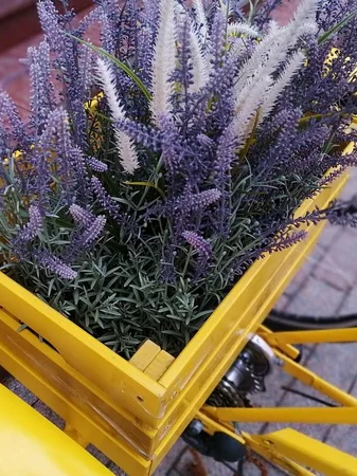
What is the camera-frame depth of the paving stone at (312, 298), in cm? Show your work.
Opposite edges: (283, 295), (340, 300)
Physical size across the line of sight: about 19.9 cm
Apparent size = sqrt((340 - 283)^2 + (300 - 295)^2) = 57 px
Focal length: about 530 px
Depth = focal length * physical size / apparent size = 530 * 19.9 / 57 = 185.0 cm
